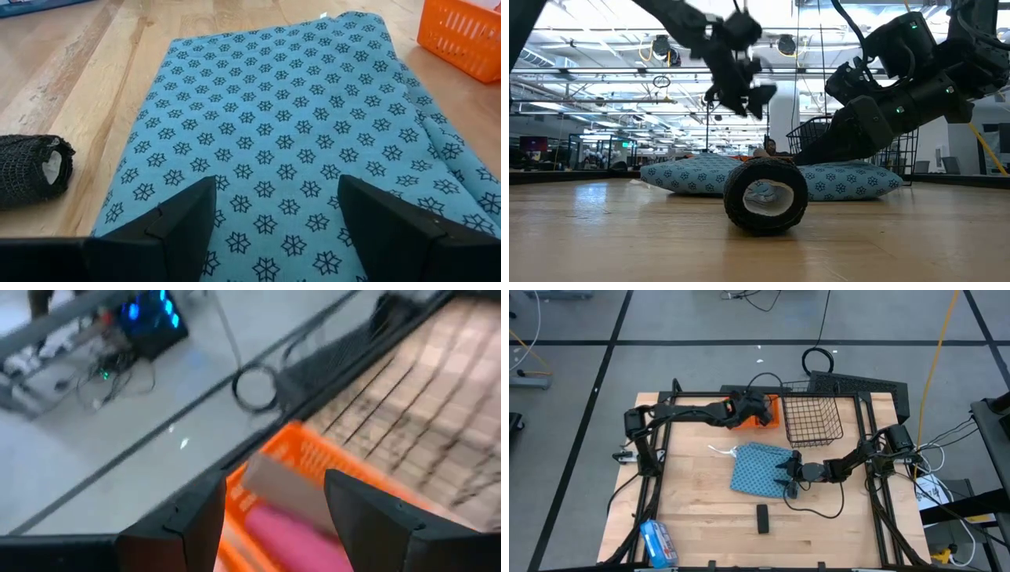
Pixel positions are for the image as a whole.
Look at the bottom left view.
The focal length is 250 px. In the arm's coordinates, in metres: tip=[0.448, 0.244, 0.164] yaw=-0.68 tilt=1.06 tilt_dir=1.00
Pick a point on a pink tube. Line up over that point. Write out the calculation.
Pink tube: pixel (294, 537)
Where the gripper would land: (296, 554)
Error right in the picture ≈ -0.001 m
Error up in the picture ≈ 0.012 m
Picture right, in the arm's axes = (cos(yaw), sin(yaw)) = (cos(-0.68), sin(-0.68)) = (0.778, -0.629)
Picture up, in the arm's axes = (-sin(yaw), cos(yaw)) = (0.629, 0.778)
Move = error right × picture right + error up × picture up = -0.001 × (0.778, -0.629) + 0.012 × (0.629, 0.778) = (0.007, 0.010) m
Goal = tip + move = (0.448, 0.244) + (0.007, 0.010) = (0.455, 0.254) m
Distance to move = √(0.007² + 0.010²) = 0.012 m
Already lined up (within 0.02 m)? 0.012 < 0.02, so yes
